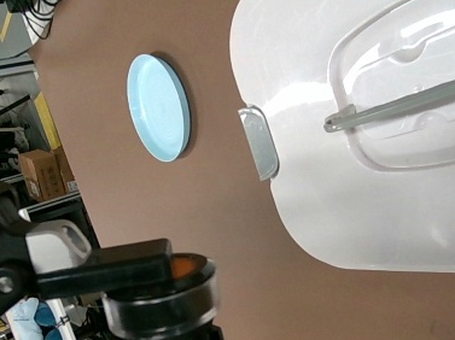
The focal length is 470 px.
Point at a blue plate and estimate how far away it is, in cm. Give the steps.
Position in the image: (158, 101)
Edge pixels: (141, 54), (176, 157)
Span in the image = √((176 − 141)² + (157 − 54)²) = 109 px
Physical span ≈ 18.2 cm
Depth = focal length × physical span / span in the image = 470 × 18.2 / 109 = 78.5 cm
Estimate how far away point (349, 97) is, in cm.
31.8
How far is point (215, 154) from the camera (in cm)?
74.3
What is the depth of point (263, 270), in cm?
74.0
